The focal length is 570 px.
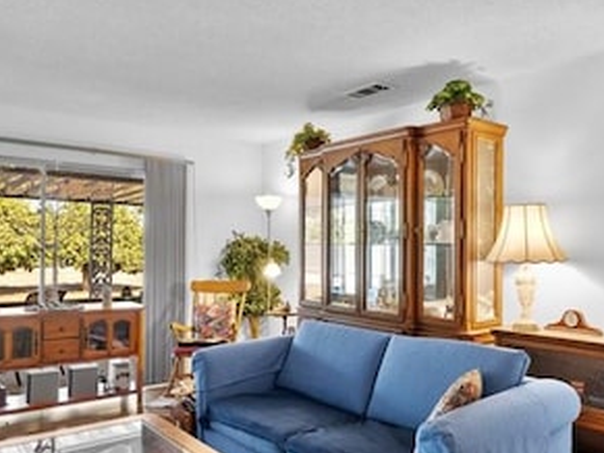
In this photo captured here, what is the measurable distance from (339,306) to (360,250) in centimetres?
46

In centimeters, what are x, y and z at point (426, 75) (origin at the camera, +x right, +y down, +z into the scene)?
(84, -99, 378)

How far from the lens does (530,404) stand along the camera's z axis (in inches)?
83.5

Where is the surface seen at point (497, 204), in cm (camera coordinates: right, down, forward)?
(124, -13, 350)

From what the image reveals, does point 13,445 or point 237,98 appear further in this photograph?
point 237,98

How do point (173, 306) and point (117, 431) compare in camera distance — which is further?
point (173, 306)

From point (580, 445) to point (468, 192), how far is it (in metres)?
1.55

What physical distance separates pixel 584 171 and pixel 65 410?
13.7ft

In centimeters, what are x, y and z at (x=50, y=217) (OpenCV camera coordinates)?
(-211, -7, 507)

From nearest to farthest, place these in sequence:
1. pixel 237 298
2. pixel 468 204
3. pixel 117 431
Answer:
pixel 117 431 → pixel 468 204 → pixel 237 298

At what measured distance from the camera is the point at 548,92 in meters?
3.46

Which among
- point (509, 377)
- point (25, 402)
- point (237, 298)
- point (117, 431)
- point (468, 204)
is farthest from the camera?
point (237, 298)

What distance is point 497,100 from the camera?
3772 millimetres

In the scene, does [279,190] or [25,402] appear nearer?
[25,402]

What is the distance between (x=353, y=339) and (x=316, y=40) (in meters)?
1.67

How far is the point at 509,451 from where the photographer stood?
1966 mm

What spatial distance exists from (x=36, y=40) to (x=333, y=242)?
87.4 inches

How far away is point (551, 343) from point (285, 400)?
1473 millimetres

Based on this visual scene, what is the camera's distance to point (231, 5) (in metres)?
2.81

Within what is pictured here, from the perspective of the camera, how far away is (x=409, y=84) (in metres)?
3.97

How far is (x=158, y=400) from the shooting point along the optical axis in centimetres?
474

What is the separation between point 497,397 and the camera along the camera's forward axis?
2106 mm

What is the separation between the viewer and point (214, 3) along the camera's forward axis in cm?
279
